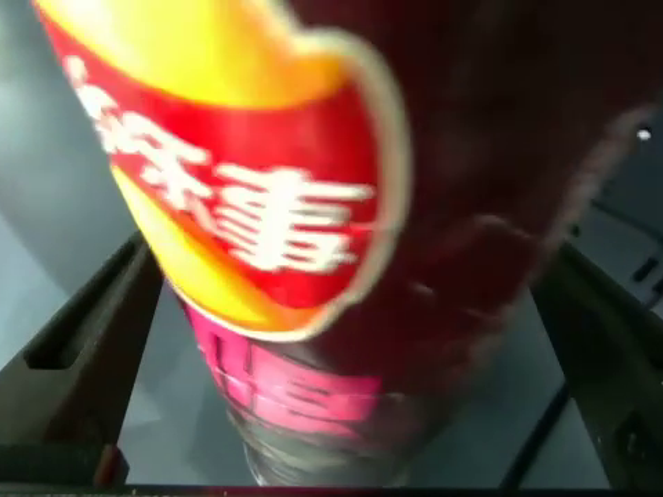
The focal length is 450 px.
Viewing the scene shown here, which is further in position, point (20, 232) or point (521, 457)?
point (20, 232)

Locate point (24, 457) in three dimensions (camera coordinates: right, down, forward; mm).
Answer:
(-42, 28, 59)

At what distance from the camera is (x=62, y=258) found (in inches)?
9.34

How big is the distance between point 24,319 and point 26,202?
8.7cm

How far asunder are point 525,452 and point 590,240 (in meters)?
0.093

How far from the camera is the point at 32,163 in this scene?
0.940 feet

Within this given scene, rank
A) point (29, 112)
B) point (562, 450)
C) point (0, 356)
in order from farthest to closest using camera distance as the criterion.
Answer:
1. point (29, 112)
2. point (0, 356)
3. point (562, 450)

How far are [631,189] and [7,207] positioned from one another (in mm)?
321

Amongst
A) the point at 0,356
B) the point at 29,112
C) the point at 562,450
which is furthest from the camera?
the point at 29,112

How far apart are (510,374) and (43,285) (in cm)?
22.6

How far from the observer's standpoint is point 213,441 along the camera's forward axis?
7.06 inches

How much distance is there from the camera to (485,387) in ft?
0.579

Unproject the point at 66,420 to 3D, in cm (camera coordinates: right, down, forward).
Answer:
(-4.0, 2.6, 6.7)

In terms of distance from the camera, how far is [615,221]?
0.608ft

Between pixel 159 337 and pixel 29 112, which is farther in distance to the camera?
pixel 29 112

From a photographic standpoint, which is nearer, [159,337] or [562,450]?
[562,450]

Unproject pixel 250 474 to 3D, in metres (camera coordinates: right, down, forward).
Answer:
(-0.031, 0.086, 0.171)

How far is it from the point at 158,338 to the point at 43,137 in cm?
19.4

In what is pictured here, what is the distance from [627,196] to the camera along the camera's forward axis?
0.177 metres

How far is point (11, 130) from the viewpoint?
0.309m

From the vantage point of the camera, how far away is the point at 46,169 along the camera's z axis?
282 millimetres

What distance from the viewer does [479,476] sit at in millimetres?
154

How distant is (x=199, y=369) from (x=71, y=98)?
0.838 feet
